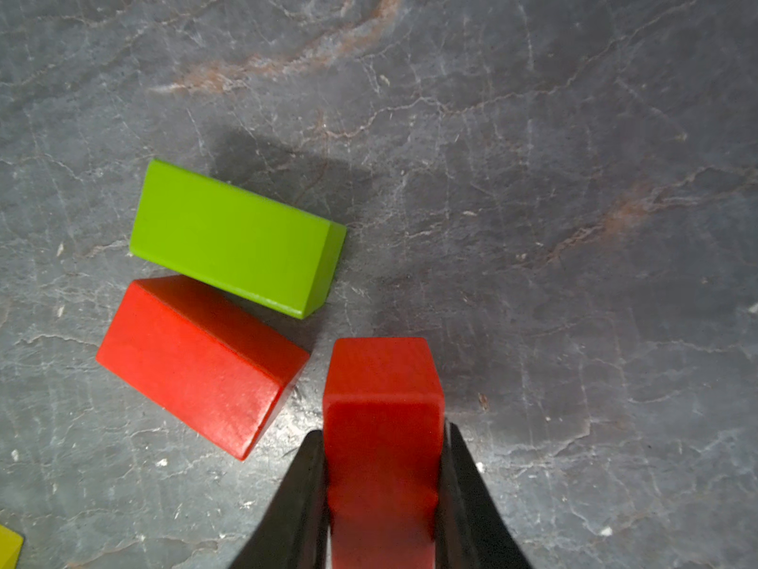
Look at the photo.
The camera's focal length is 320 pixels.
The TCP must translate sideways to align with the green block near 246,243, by 40 mm left.
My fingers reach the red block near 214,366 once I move 50 mm left, 18 mm up and 16 mm forward.
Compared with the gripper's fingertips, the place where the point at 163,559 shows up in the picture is lower.
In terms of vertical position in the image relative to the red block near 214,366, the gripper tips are further down.
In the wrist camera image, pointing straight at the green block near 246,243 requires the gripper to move up.
